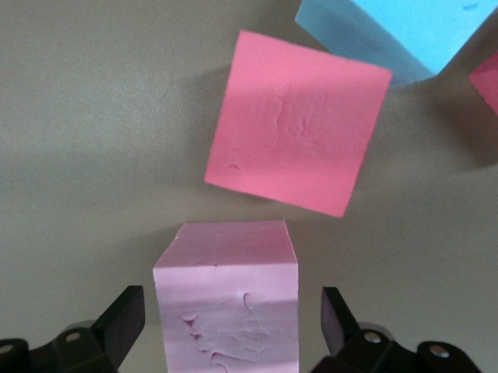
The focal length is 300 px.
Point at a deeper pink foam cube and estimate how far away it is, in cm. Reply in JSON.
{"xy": [298, 132], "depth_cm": 11.7}
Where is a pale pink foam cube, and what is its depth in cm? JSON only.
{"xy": [227, 308], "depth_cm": 13.5}
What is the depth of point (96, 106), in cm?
17.4
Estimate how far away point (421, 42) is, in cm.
11.0
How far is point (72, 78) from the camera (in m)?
0.170
